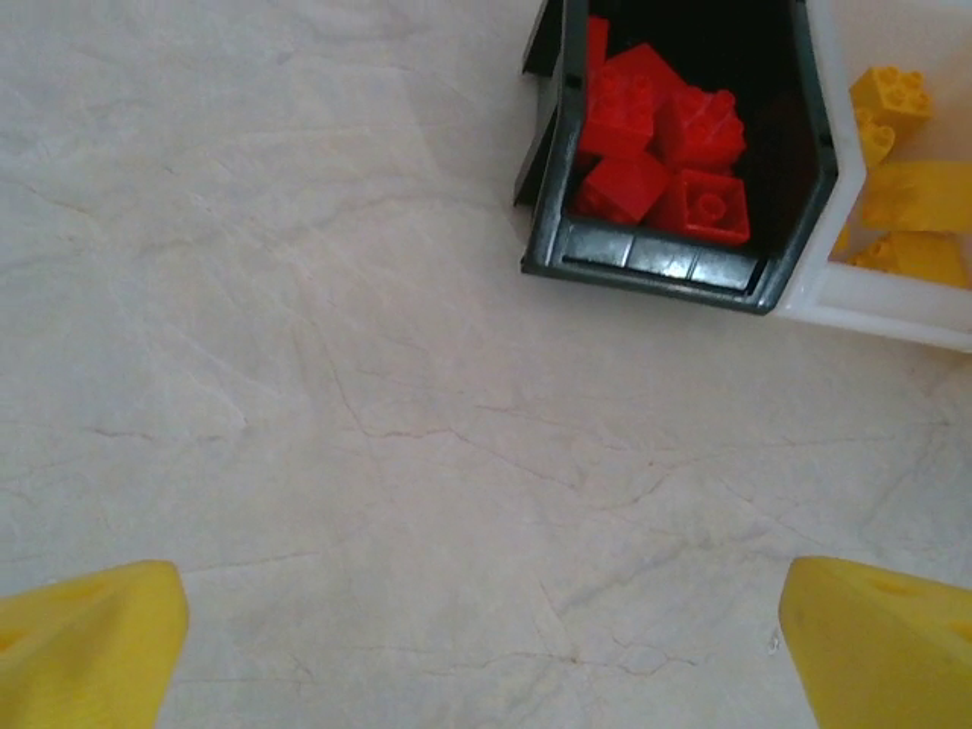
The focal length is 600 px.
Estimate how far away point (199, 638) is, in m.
0.208
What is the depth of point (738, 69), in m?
0.308
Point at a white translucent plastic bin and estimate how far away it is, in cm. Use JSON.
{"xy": [922, 37], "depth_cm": 32.1}
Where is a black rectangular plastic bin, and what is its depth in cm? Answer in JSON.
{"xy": [747, 46], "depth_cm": 30.4}
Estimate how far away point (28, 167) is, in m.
0.257
